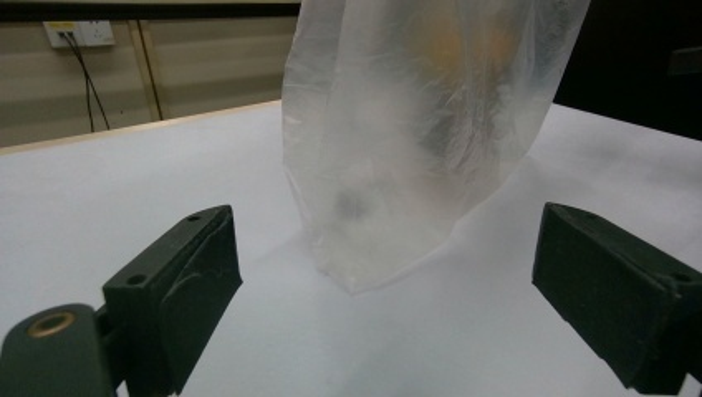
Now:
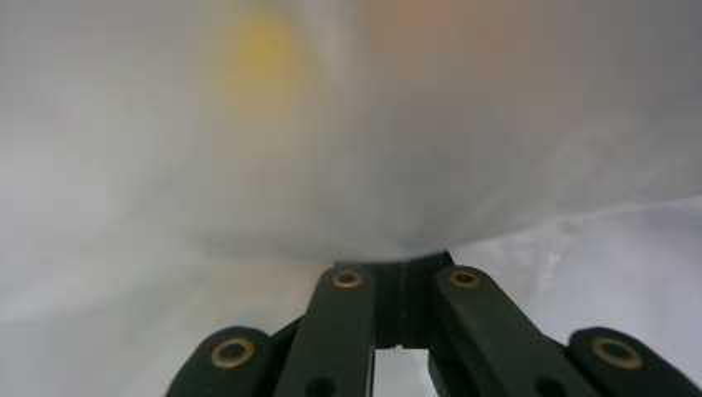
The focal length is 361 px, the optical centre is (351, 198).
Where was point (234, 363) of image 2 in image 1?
on the gripper
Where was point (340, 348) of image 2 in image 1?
on the gripper
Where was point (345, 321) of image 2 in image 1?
on the gripper
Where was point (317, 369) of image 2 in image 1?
on the gripper
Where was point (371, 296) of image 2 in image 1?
on the gripper
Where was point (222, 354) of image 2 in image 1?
on the gripper
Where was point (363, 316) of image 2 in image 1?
on the gripper
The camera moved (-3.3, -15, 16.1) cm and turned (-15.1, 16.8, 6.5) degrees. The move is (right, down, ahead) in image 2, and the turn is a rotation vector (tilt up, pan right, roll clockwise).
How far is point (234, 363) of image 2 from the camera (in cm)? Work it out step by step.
Match in image 1: it moves with the camera, so can't triangulate
Estimated depth ≈ 5.5 cm
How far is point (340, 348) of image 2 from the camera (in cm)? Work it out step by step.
Match in image 1: it moves with the camera, so can't triangulate
Estimated depth ≈ 5.5 cm
